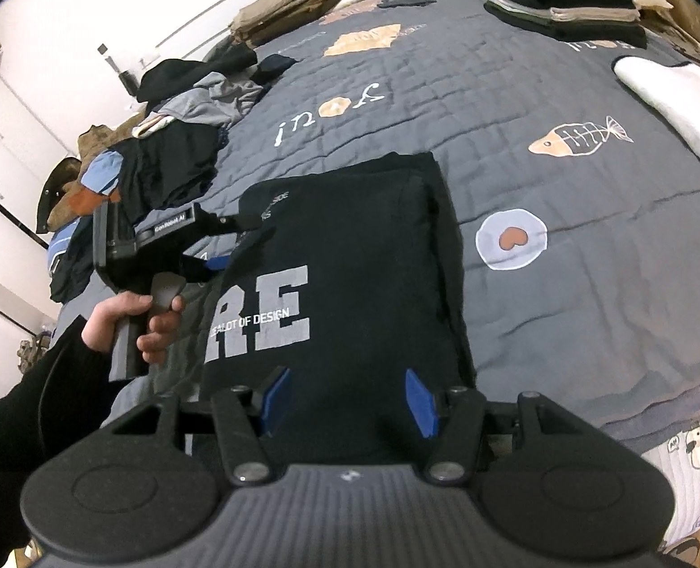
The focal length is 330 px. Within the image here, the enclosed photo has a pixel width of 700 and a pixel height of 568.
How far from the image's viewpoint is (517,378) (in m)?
0.214

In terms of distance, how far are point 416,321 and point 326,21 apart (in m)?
1.282

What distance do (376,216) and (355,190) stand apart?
0.043 metres

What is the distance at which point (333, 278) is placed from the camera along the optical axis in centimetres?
28.1

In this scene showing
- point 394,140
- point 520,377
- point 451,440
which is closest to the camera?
point 451,440

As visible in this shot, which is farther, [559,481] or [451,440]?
[451,440]

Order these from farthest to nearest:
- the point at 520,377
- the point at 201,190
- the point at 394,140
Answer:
the point at 201,190, the point at 394,140, the point at 520,377

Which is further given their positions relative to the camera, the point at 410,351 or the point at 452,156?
the point at 452,156

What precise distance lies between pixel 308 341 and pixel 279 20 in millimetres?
1419

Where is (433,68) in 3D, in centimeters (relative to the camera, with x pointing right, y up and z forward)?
(14.2, 37.1, 47.8)

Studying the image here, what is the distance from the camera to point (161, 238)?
0.889 ft

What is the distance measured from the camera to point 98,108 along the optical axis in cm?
155.3

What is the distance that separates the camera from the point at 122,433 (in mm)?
63

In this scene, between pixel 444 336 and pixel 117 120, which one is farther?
pixel 117 120

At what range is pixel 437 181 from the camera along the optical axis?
318mm

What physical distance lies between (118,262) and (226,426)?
274 millimetres

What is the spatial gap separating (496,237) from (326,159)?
268mm

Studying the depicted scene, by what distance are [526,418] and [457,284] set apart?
0.199 meters

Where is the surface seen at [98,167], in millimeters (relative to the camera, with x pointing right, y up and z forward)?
(-631, 300, 630)

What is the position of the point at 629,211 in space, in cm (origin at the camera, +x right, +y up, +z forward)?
(25.9, 7.1, 22.5)

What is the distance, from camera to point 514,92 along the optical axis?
369 millimetres

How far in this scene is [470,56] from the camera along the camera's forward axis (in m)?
0.461

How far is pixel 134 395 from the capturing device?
0.356 meters
